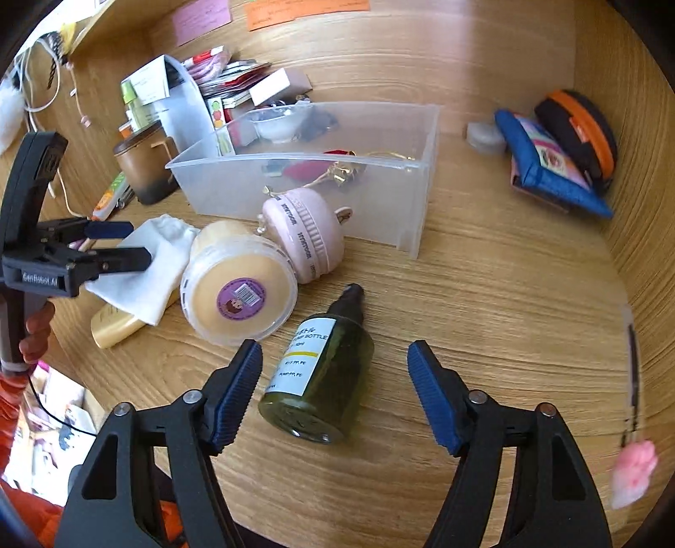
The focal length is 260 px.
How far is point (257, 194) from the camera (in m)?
0.21
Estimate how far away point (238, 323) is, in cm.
14.7
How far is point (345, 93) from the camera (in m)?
0.34
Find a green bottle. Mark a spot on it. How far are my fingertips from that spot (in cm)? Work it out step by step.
Where the fingertips would meet: at (335, 352), depth ~ 12.9 cm
Green bottle: at (320, 375), depth ~ 10.0 cm
Ahead = object depth - fingertip depth = 10.0 - 12.9 = -2.9 cm
Right of the fingertips ~ -0.6 cm
Down from the fingertips ~ 0.2 cm
Distance = sqrt(ahead**2 + right**2 + down**2) = sqrt((-2.9)**2 + (-0.6)**2 + 0.2**2) = 3.0 cm
